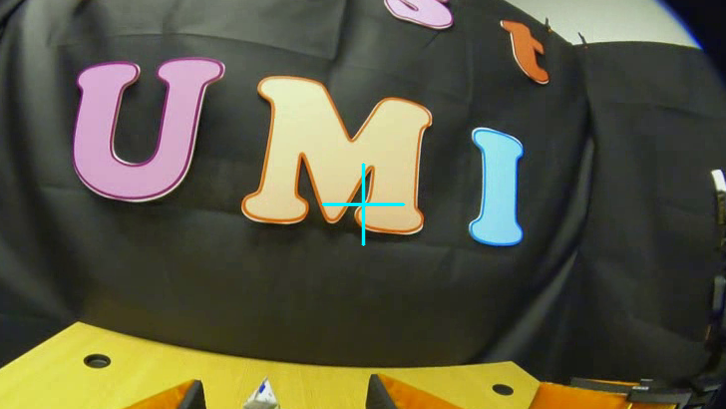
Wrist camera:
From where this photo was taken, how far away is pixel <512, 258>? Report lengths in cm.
75.1
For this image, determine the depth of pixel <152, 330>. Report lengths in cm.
49.4
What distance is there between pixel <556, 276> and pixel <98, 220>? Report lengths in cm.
114.4
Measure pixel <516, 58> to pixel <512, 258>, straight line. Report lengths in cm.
61.7
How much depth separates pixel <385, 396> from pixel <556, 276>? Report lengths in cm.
68.1
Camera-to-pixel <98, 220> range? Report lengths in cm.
43.9
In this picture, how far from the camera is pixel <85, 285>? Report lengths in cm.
43.6
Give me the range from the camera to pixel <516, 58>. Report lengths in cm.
74.2
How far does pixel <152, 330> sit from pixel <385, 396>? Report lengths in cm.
60.7
